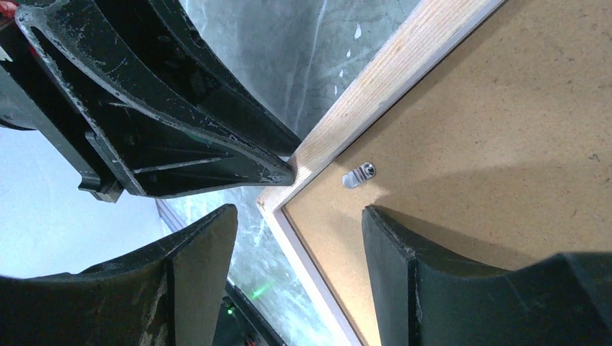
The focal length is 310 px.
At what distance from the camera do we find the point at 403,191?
134 millimetres

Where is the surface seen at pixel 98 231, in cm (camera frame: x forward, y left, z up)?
(53.4, 36.7, -10.4)

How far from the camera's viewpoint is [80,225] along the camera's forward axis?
0.507 meters

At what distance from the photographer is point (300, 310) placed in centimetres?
27.9

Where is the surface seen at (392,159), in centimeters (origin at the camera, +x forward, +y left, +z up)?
(13.4, -3.4, 0.5)

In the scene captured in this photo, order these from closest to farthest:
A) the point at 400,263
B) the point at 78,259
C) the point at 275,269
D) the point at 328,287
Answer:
the point at 400,263 → the point at 328,287 → the point at 275,269 → the point at 78,259

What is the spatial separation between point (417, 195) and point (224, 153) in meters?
0.093

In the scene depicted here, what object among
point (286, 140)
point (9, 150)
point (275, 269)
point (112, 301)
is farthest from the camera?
point (9, 150)

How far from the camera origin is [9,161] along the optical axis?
40.8 cm

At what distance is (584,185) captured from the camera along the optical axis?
3.44 inches

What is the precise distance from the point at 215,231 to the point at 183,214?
402 millimetres

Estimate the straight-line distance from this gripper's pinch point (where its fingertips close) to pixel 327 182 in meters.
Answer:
0.028

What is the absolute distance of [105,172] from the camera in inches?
6.09

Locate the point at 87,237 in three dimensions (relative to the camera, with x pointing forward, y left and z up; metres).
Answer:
(0.525, 0.379, -0.112)

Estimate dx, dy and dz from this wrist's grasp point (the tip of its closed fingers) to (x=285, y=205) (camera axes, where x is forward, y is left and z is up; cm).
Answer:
(6.2, 1.2, -0.4)

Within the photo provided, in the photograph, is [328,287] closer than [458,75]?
No

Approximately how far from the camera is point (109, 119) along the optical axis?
0.131m

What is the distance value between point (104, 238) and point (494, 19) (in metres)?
0.638

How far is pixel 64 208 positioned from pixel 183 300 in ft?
1.717

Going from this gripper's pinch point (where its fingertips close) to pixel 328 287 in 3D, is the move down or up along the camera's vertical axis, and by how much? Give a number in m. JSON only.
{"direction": "down", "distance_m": 0.059}

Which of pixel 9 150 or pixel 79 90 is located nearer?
pixel 79 90

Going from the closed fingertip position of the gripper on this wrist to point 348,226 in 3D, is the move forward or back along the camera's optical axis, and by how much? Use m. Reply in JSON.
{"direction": "forward", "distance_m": 0.022}

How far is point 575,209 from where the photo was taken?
0.298ft

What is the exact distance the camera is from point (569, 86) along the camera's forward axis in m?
0.083

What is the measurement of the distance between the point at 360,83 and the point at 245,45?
113 mm

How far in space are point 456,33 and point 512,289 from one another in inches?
2.94

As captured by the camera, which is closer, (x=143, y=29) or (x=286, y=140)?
(x=143, y=29)
